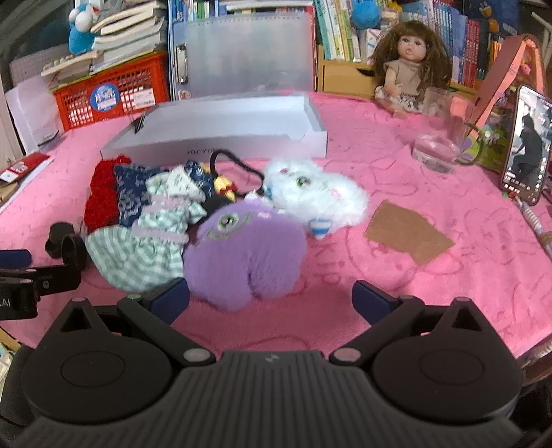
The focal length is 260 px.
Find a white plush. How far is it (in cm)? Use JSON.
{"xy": [297, 187], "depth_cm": 18.7}
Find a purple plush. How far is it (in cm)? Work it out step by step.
Pixel: (248, 252)
Edges: (216, 306), (274, 210)
Size in pixels = √((274 − 216)² + (306 − 210)²) = 112 px
Real size ≈ 7.1 cm
Distance = focal length × real size ÷ size in pixels = 260 × 7.1 ÷ 112 = 16.5 cm
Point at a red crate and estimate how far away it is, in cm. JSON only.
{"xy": [144, 73], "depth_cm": 49.0}
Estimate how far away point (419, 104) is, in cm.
46.4
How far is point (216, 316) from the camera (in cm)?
15.2
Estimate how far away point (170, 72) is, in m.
0.51
